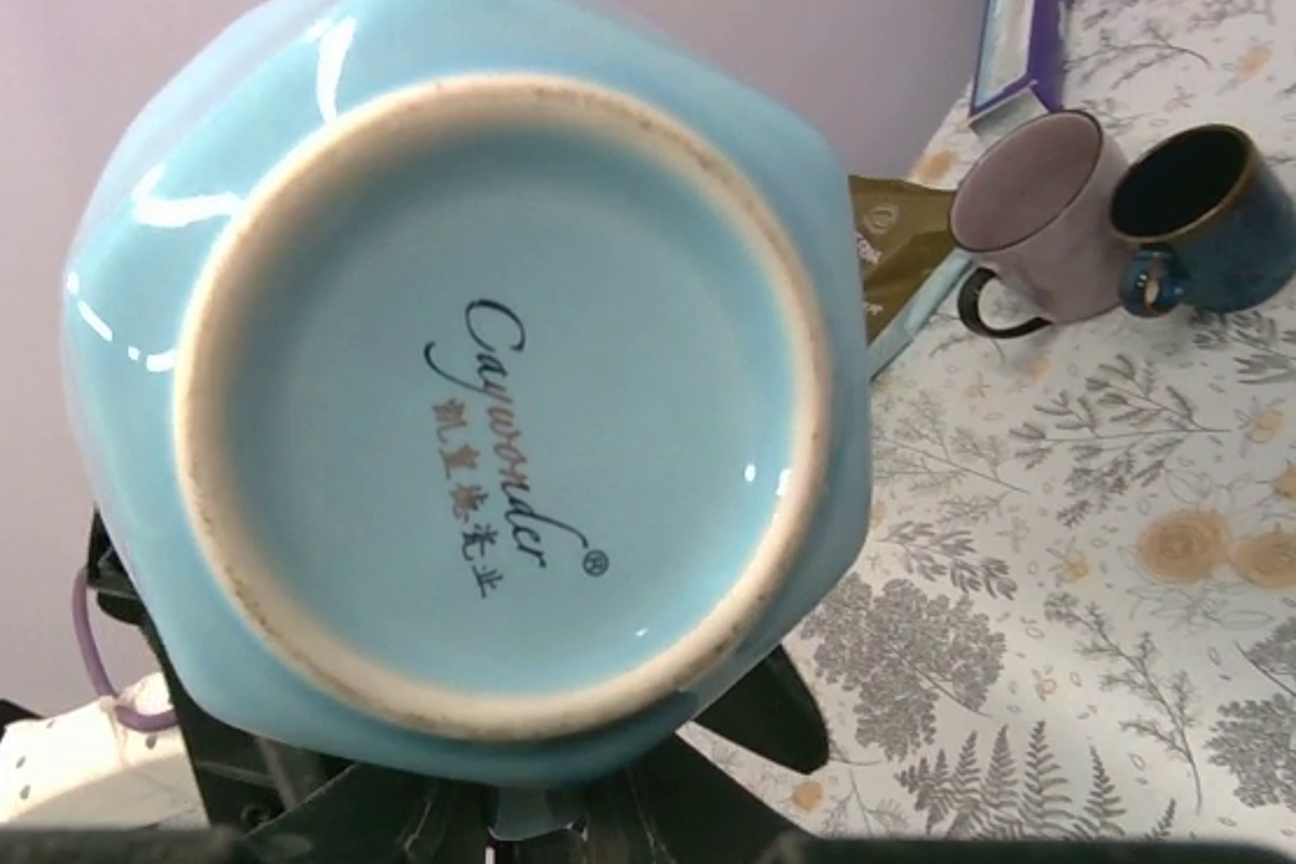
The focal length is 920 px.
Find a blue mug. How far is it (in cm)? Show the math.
Position in the image: (1206, 213)
Edges: (1191, 130), (1216, 310)
Size in pixels = √((1216 − 1191)² + (310 − 130)²) = 182 px
True size ≈ 9.0 cm
Distance = focal length × true size / size in pixels = 920 × 9.0 / 182 = 45.5 cm
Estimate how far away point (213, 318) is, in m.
0.060
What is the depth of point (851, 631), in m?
0.597
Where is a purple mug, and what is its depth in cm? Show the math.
Position in the image: (1028, 213)
Edges: (1035, 119), (1045, 324)
Size in pixels = √((1045 − 1035)² + (324 − 119)²) = 205 px
True size ≈ 11.6 cm
Distance = focal length × true size / size in pixels = 920 × 11.6 / 205 = 52.1 cm
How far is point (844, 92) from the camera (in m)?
0.741
